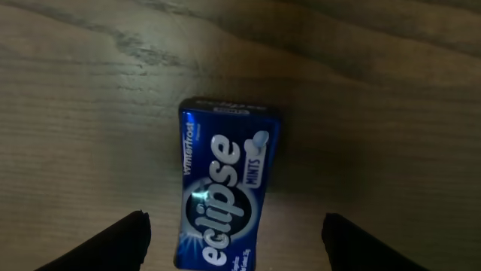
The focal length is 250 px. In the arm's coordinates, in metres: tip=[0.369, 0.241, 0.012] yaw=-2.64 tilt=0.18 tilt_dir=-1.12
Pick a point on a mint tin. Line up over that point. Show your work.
Mint tin: at (225, 187)
Going straight down, the gripper lands at: (240, 213)
Offset right in the image ≈ -0.006 m
Offset up in the image ≈ 0.011 m
Image right, in the arm's axes = (cos(yaw), sin(yaw)) = (cos(-2.64), sin(-2.64)) = (-0.877, -0.481)
Image up, in the arm's axes = (-sin(yaw), cos(yaw)) = (0.481, -0.877)
Move = offset right × image right + offset up × image up = -0.006 × (-0.877, -0.481) + 0.011 × (0.481, -0.877) = (0.011, -0.007) m
New position = tip + move = (0.369, 0.241) + (0.011, -0.007) = (0.380, 0.234) m
Distance to move = √(0.011² + (-0.007)²) = 0.013 m
Already lined up (within 0.02 m)? 0.013 < 0.02, so yes
